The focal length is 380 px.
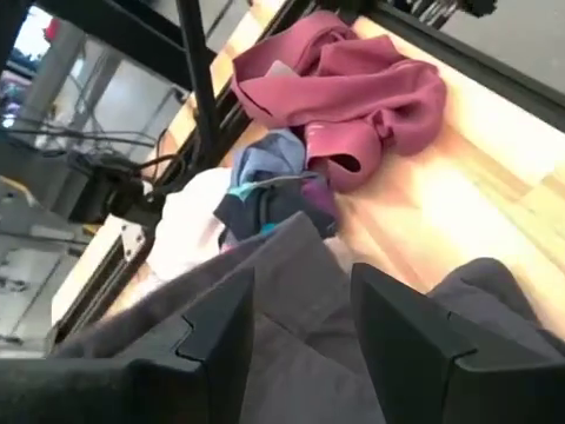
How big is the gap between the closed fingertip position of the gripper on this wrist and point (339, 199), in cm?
25.4

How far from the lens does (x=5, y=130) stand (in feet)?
1.459

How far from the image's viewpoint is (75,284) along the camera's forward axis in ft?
2.307

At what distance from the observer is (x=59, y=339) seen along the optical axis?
0.667 metres

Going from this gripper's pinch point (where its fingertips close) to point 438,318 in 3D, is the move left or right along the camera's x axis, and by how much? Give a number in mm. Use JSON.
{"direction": "right", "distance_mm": 21}

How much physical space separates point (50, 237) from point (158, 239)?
2.488 meters

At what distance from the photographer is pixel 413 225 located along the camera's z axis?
0.301 metres

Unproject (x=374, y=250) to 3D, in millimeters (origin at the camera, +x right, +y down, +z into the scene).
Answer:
(76, 32, 317)

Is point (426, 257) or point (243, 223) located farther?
point (243, 223)

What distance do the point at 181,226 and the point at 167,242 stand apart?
3.1 cm

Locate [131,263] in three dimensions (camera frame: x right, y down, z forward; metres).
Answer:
(-0.226, 0.076, 0.562)

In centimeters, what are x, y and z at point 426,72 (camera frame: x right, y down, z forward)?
(11.8, -11.4, 31.4)

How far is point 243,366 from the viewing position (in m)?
0.082

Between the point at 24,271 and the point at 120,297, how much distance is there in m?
2.867

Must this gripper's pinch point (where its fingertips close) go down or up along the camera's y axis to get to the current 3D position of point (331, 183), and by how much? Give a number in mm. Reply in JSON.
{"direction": "up", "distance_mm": 46}

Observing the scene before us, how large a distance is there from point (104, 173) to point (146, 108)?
1.859m

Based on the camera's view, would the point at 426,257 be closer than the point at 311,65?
Yes

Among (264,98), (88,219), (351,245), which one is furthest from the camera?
(88,219)

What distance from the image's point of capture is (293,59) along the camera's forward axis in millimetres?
407

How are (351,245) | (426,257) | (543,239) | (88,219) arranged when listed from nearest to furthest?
(543,239) → (426,257) → (351,245) → (88,219)

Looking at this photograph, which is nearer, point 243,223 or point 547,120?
point 547,120

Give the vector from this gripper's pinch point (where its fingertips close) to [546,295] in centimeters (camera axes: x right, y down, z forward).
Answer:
(15.1, 3.0, 12.0)

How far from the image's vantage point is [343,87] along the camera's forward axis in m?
0.337

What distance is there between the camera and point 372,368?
9.4 cm

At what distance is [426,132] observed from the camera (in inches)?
11.96

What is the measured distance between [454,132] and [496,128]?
3.0 cm

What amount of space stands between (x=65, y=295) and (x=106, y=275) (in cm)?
17.6
